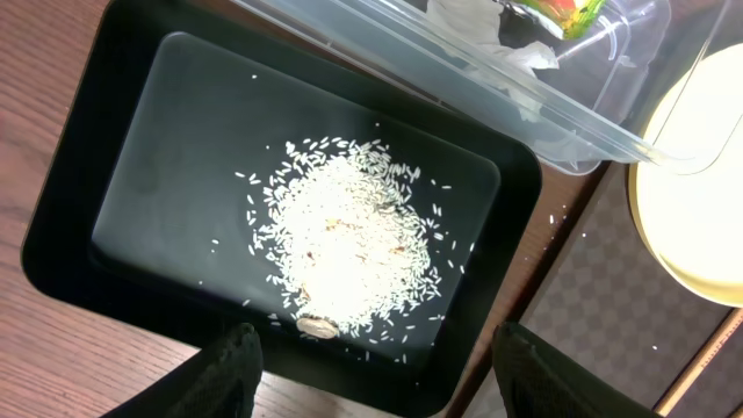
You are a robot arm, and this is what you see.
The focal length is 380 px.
Operator: How much do the fingers need to go left or right to get in line with the black tray at 171,100? (in cm)
Robot: Left 13.4 cm
Operator: What's the along-axis gap between the gripper tips and the black tray at 171,100? (in cm)
Robot: About 18.3 cm
Operator: Gripper-frame vertical error to the black tray at 171,100? (in cm)
Robot: Up 2.8 cm
